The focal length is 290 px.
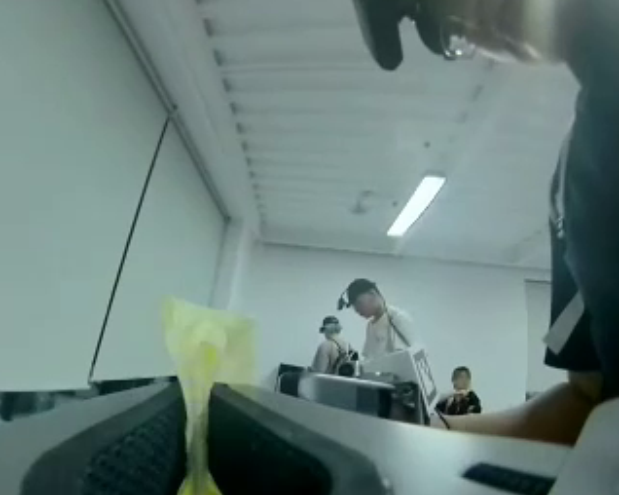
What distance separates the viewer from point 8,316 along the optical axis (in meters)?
0.64

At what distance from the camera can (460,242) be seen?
404.0cm

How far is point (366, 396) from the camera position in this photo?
22.5cm

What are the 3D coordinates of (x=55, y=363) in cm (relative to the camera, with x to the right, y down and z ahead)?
(-102.8, 52.5, 87.8)

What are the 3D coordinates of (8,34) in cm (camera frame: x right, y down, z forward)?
(-91.6, -75.8, 49.5)

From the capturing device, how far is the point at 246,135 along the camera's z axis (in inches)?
99.68

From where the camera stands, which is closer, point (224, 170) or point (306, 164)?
point (224, 170)

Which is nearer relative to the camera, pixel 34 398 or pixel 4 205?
pixel 4 205

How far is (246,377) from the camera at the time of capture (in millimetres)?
121

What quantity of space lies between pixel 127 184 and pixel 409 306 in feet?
11.87

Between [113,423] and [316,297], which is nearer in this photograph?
[113,423]

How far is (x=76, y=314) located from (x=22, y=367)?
1.178 ft

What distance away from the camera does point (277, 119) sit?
2352 millimetres

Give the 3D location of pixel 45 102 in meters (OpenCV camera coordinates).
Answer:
(-0.937, -0.578, 0.729)

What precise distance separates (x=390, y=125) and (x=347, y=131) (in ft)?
1.12

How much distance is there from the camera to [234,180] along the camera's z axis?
2.76 metres

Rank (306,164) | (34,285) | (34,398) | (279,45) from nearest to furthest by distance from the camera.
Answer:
(34,285) → (34,398) → (279,45) → (306,164)

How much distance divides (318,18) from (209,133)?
1.10 meters

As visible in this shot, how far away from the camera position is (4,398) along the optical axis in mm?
893

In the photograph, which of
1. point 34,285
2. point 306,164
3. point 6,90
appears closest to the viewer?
point 6,90

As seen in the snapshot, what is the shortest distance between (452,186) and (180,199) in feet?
8.46

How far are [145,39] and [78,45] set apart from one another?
0.52m

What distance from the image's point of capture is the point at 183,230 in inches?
85.89
